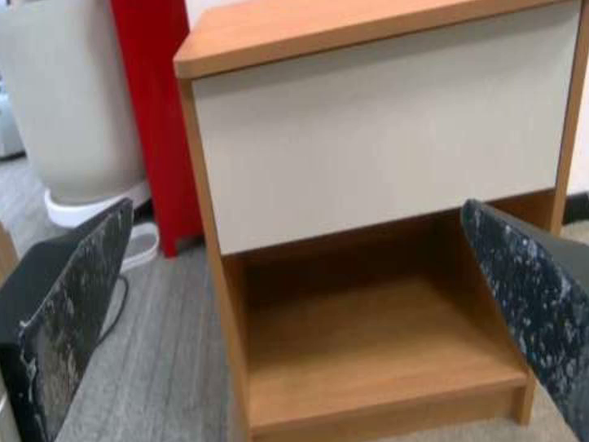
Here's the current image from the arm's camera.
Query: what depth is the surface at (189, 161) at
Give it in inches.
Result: ~36.0 in
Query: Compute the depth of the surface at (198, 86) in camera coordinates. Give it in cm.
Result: ~35.1 cm
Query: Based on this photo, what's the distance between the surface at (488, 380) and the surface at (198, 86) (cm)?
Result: ~46.8 cm
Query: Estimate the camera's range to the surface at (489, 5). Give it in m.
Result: ~0.345 m
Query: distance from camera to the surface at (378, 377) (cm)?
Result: ~57.3 cm
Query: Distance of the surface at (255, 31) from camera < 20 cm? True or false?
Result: false
